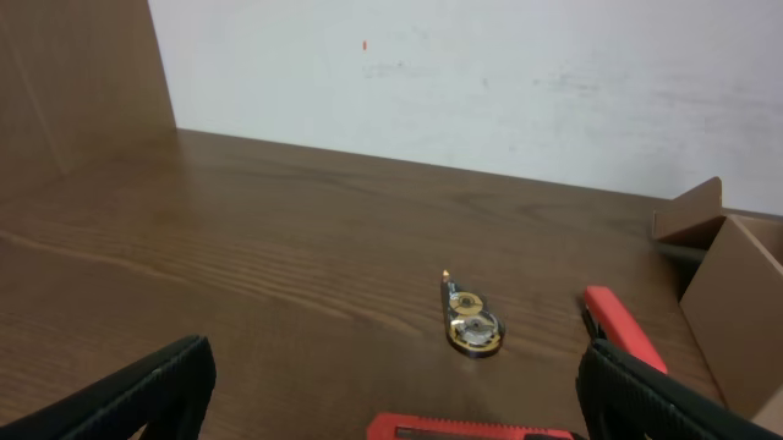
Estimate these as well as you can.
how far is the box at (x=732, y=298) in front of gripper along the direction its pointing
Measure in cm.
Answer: approx. 17.4 centimeters
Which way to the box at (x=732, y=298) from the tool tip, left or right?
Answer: right
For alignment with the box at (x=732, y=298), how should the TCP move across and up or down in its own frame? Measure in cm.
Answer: right 26.0 centimeters, then down 11.4 centimeters
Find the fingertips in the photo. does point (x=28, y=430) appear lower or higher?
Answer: lower
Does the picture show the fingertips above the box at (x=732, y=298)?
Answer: no
